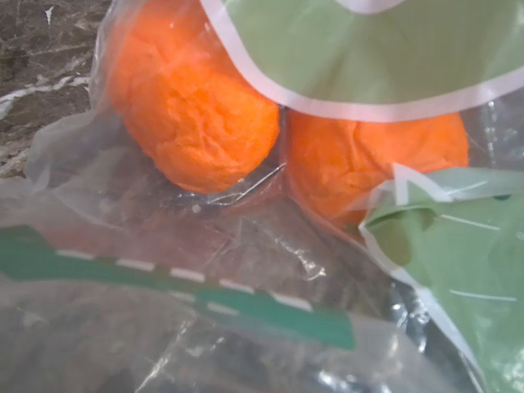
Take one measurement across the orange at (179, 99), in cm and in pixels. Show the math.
Physical size: about 4.3 cm
Opposite edges: (131, 135), (231, 61)
Size in the image = sqrt((231 - 131)^2 + (135 - 61)^2) = 124 px
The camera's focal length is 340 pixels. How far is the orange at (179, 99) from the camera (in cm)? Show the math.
Depth = focal length * physical size / size in the image = 340 * 4.3 / 124 = 11.8 cm
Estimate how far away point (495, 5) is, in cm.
8.9
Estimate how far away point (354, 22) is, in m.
0.104
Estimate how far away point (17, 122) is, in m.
0.164
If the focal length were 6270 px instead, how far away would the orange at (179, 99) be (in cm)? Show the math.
Depth = focal length * physical size / size in the image = 6270 * 4.3 / 124 = 217.4 cm
